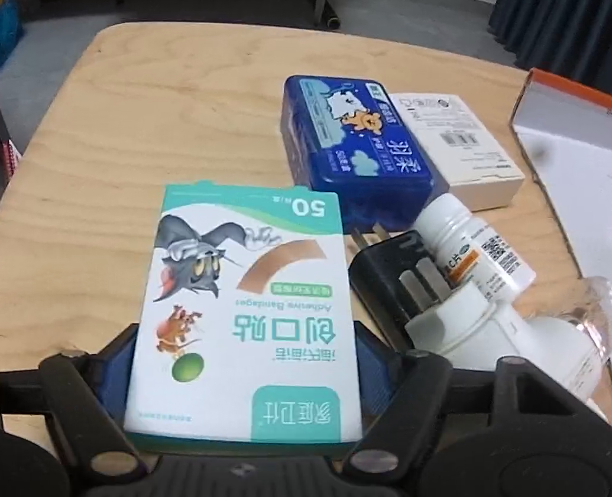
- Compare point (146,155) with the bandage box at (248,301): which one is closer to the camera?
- The bandage box at (248,301).
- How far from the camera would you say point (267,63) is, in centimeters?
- Looks like 29.7 cm.
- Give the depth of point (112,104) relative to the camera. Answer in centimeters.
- It's roughly 24.4 cm from the lens.
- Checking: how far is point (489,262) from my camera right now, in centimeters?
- The camera is 17.5 cm from point (489,262).
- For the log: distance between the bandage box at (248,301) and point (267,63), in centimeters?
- approx 21.8 cm
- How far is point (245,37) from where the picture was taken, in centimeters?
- That's 31.8 cm.
